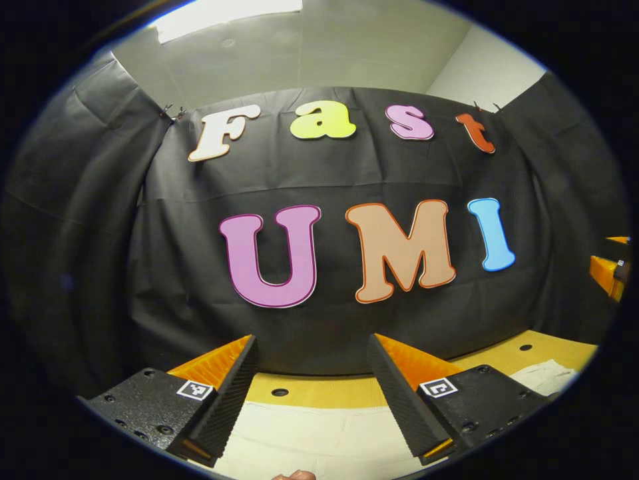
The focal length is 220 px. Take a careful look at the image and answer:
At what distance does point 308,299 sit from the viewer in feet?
1.805

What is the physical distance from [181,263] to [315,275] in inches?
16.87

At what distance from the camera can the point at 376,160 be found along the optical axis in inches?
24.17

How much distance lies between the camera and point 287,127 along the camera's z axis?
0.647m

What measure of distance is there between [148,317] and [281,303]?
509mm

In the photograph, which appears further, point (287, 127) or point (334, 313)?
point (287, 127)

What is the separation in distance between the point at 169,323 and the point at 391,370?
743mm

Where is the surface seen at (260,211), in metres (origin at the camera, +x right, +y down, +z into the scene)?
(-0.169, -0.095, 0.591)

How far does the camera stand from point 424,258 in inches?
21.84

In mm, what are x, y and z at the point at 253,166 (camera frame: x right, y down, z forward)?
(-206, -267, 618)

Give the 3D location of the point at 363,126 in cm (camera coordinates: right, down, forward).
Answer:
(15.6, -45.4, 64.3)

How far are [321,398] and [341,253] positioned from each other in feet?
1.589

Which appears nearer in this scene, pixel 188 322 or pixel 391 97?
pixel 188 322

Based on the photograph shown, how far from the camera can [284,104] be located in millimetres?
686

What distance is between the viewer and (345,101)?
670 mm

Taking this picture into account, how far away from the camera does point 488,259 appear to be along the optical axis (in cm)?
54.1

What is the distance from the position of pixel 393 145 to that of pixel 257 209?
1.658 feet

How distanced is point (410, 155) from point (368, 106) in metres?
0.284

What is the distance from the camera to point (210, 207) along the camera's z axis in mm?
595

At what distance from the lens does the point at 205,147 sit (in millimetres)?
648
